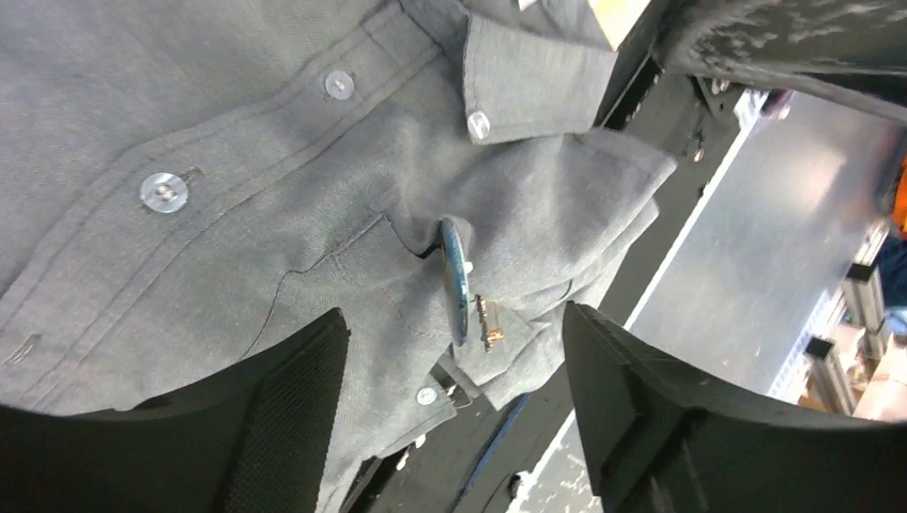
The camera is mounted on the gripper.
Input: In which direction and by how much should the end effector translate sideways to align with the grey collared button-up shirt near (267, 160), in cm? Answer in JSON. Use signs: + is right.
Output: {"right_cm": -7.1}
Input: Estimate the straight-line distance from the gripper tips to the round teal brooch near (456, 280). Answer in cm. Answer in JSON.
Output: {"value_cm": 1.2}
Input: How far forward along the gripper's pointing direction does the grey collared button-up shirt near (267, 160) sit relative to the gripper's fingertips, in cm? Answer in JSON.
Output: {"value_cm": 5.4}
